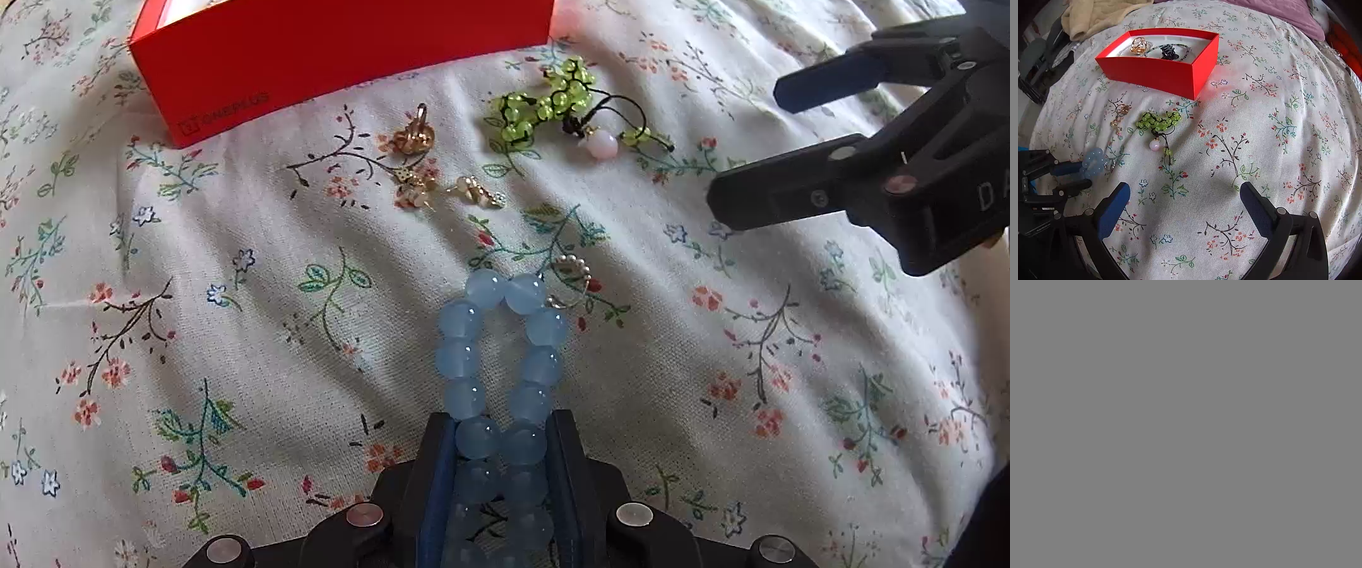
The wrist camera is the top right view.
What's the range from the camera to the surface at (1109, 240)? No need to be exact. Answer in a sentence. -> The photo places the surface at (1109, 240) at a depth of 109 millimeters.
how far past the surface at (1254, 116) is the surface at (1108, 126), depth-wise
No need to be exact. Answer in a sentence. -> With the surface at (1254, 116) set to zero depth, the surface at (1108, 126) sits at 25 millimeters.
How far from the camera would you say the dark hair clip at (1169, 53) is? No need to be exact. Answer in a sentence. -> The dark hair clip at (1169, 53) is at a depth of 135 millimeters.
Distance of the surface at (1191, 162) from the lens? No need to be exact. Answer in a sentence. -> Relative to the camera, the surface at (1191, 162) sits at a depth of 132 millimeters.
